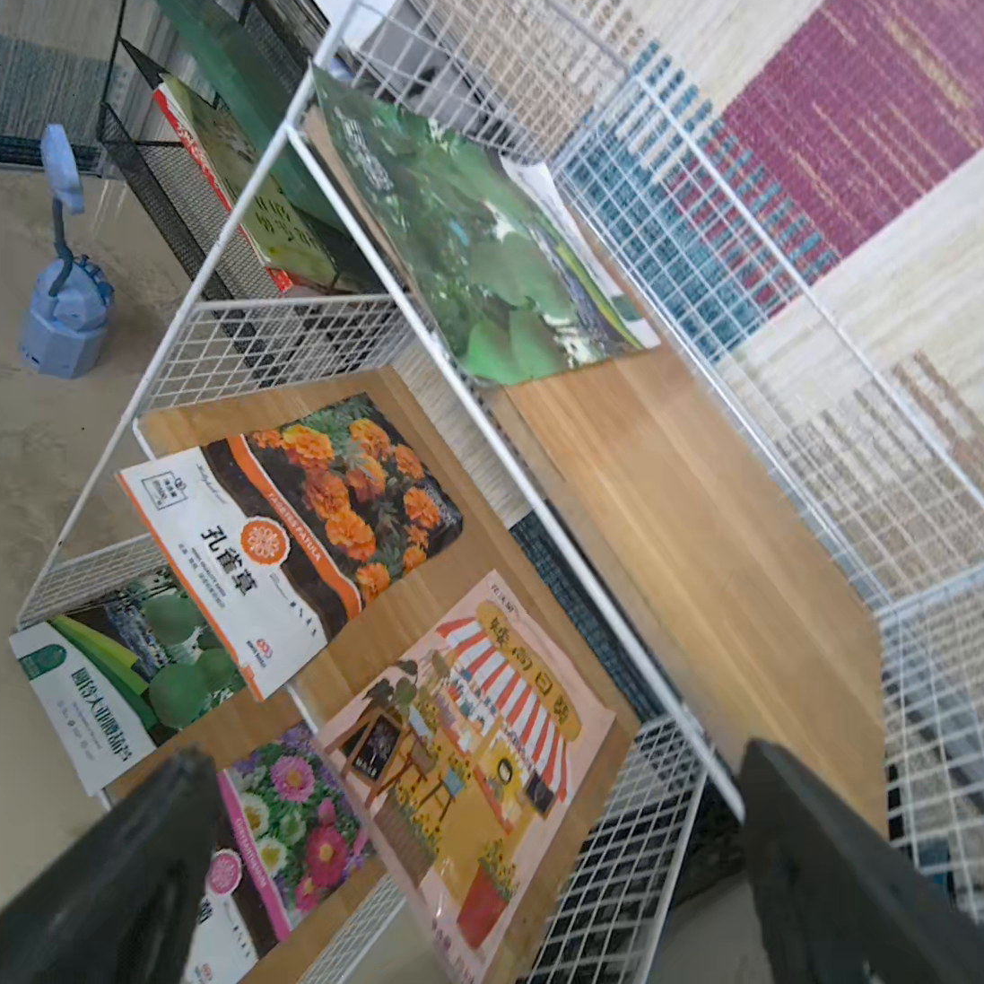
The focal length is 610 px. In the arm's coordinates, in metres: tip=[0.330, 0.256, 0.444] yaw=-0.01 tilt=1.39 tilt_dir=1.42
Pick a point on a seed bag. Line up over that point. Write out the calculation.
Seed bag: pixel (467, 700)
Going straight down, the gripper lands: below the picture
Gap right in the picture ≈ 0.121 m
Gap up in the picture ≈ 0.123 m
Picture right, in the arm's axes = (cos(yaw), sin(yaw)) = (cos(-0.01), sin(-0.01)) = (1.000, -0.010)
Picture up, in the arm's axes = (-sin(yaw), cos(yaw)) = (0.010, 1.000)
Move = gap right × picture right + gap up × picture up = 0.121 × (1.000, -0.010) + 0.123 × (0.010, 1.000) = (0.122, 0.122) m
New position = tip + move = (0.330, 0.256) + (0.122, 0.122) = (0.452, 0.378) m
Distance to move = √(0.122² + 0.122²) = 0.173 m
Already lined up (within 0.02 m)? 0.173 ≥ 0.02, so no
